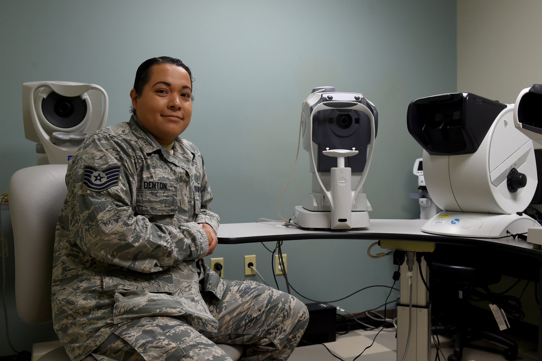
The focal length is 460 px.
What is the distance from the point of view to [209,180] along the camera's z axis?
259cm

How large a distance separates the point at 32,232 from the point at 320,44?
211 cm

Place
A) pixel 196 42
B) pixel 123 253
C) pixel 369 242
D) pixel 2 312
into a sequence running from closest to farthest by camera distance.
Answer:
pixel 123 253 → pixel 2 312 → pixel 196 42 → pixel 369 242

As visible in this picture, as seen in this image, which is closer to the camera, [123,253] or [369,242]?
[123,253]

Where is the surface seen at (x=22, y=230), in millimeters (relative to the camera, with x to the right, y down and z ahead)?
(-676, 135, 1257)

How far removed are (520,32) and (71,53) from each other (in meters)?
2.61

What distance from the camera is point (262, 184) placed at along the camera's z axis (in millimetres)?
2718

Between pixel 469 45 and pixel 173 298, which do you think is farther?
pixel 469 45

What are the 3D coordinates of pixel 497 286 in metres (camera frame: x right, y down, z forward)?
(1.43, 0.67, 2.89)

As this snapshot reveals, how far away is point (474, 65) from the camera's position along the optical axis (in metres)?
3.16

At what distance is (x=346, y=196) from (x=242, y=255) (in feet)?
3.70

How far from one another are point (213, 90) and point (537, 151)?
1.81 meters

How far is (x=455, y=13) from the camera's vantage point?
329cm

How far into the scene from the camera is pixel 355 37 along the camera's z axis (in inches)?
117

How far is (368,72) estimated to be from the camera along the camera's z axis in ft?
9.82

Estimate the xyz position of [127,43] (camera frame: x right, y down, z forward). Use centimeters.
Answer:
(-75, -71, 243)

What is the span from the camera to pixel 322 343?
2637 millimetres

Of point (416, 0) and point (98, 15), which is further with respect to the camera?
point (416, 0)

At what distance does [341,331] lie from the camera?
2.82 m

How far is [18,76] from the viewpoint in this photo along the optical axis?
7.27ft

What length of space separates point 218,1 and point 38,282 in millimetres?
1885

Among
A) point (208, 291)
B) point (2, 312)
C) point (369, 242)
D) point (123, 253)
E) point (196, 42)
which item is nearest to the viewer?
point (123, 253)

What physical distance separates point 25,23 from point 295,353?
2156 millimetres
